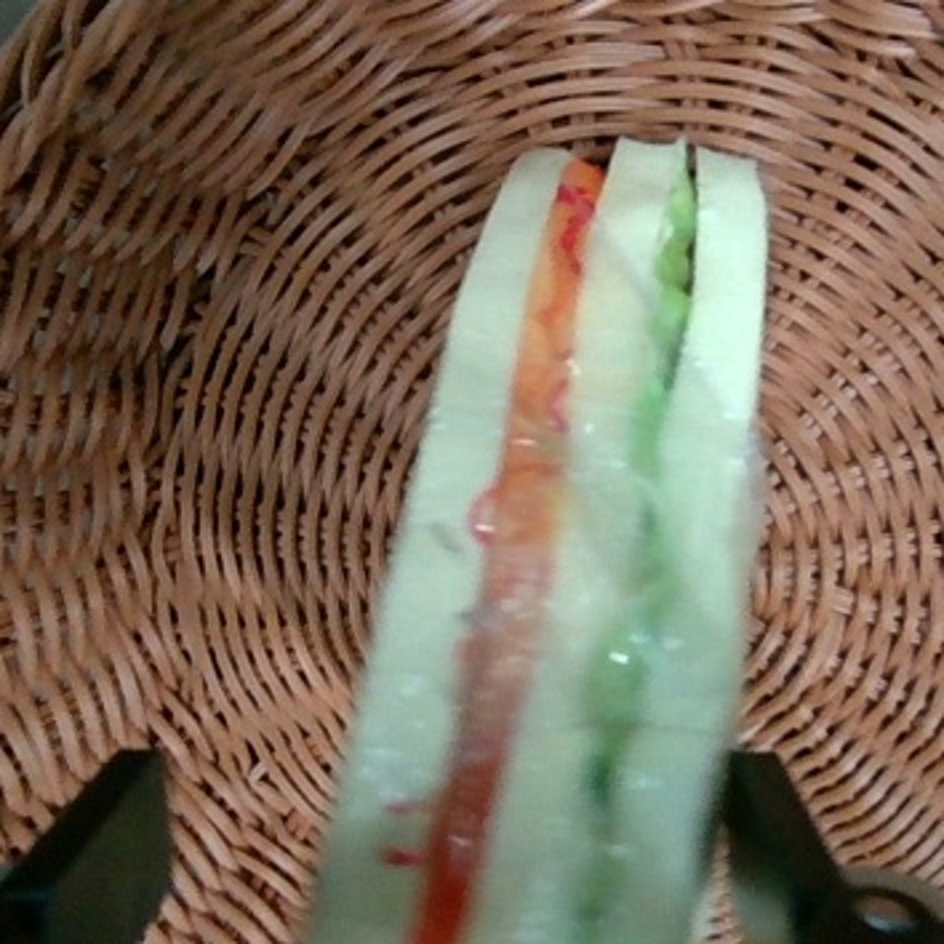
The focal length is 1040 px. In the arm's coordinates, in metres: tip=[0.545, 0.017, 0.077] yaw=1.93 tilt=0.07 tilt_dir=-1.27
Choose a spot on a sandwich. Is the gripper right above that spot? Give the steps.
Sandwich: at (566, 673)
Where the gripper would land: (456, 774)
Error right in the image ≈ 0.018 m
Error up in the image ≈ 0.016 m
Image right, in the arm's axes = (cos(yaw), sin(yaw)) = (cos(1.93), sin(1.93)) = (-0.352, 0.936)
Image up, in the arm's axes = (-sin(yaw), cos(yaw)) = (-0.936, -0.352)
Move = error right × image right + error up × image up = 0.018 × (-0.352, 0.936) + 0.016 × (-0.936, -0.352) = (-0.021, 0.011) m
New position = tip + move = (0.545, 0.017) + (-0.021, 0.011) = (0.524, 0.028) m
Length of the move = √((-0.021)² + 0.011²) = 0.024 m
Lined up (within 0.02 m)? 0.024 ≥ 0.02, so no
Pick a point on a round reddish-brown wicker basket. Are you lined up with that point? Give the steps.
Round reddish-brown wicker basket: at (156, 324)
Where the gripper would land: (456, 774)
Error right in the image ≈ -0.071 m
Error up in the image ≈ 0.069 m
Image right, in the arm's axes = (cos(yaw), sin(yaw)) = (cos(1.93), sin(1.93)) = (-0.352, 0.936)
Image up, in the arm's axes = (-sin(yaw), cos(yaw)) = (-0.936, -0.352)
Move = error right × image right + error up × image up = -0.071 × (-0.352, 0.936) + 0.069 × (-0.936, -0.352) = (-0.040, -0.091) m
New position = tip + move = (0.545, 0.017) + (-0.040, -0.091) = (0.505, -0.074) m
Length of the move = √((-0.040)² + (-0.091)²) = 0.099 m
Lined up (within 0.02 m)? 0.099 ≥ 0.02, so no
